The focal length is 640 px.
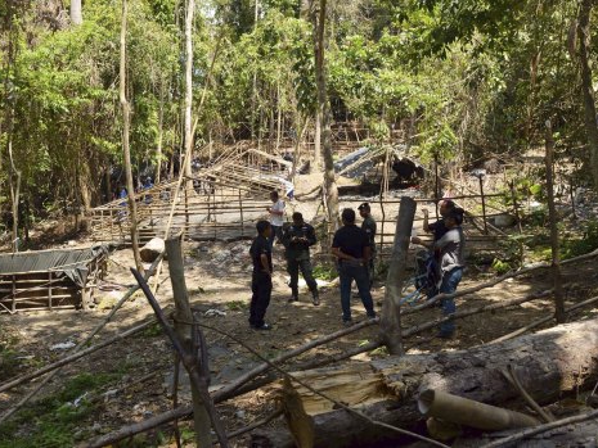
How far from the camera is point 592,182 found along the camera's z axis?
1140 cm

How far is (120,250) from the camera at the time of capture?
15.3 m

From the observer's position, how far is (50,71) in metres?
14.7

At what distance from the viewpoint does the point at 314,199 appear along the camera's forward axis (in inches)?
772

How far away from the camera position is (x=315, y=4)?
40.4 feet

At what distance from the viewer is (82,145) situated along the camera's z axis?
57.3 ft

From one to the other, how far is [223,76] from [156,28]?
22.0 feet

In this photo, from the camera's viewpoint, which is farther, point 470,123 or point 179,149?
point 179,149

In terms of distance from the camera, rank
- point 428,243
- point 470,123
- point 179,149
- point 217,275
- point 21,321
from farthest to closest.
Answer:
1. point 179,149
2. point 470,123
3. point 217,275
4. point 21,321
5. point 428,243

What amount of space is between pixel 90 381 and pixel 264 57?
60.0 ft

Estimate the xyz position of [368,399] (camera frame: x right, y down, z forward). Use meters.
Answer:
(0.36, 0.91, 3.32)

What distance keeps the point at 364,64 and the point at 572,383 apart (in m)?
15.6

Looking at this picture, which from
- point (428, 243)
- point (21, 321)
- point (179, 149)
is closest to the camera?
point (428, 243)

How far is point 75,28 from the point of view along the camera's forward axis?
53.7 ft

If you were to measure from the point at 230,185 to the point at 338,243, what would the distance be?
29.1ft

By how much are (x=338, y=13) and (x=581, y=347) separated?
26771 millimetres

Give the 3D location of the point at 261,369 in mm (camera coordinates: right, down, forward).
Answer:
(-195, 757, 3313)

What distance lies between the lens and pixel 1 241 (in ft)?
60.1

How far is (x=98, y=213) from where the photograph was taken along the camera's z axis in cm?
1737

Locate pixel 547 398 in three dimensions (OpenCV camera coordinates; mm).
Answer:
(1502, 1061, 3955)

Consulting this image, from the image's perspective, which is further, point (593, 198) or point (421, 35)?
point (593, 198)

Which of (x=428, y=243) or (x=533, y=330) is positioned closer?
(x=533, y=330)

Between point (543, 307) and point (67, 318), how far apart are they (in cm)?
726
